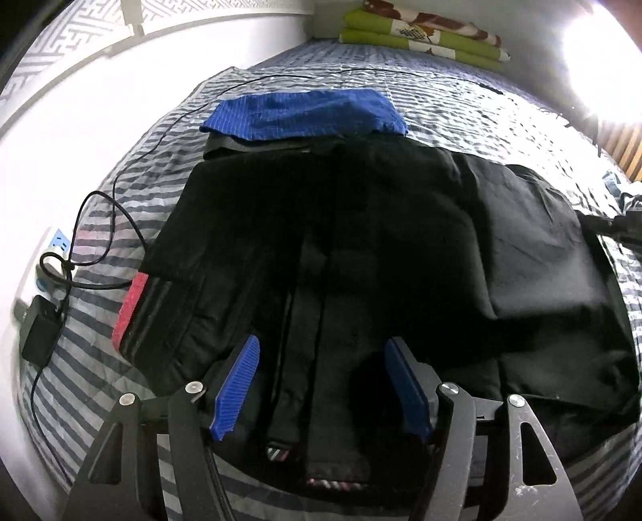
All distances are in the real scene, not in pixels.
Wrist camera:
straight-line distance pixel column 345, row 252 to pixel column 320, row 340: 5 centimetres
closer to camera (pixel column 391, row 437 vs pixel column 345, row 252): Pixel column 391, row 437
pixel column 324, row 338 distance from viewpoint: 12 centimetres
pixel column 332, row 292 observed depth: 13 centimetres
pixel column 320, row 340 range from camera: 12 centimetres
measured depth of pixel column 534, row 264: 12 centimetres
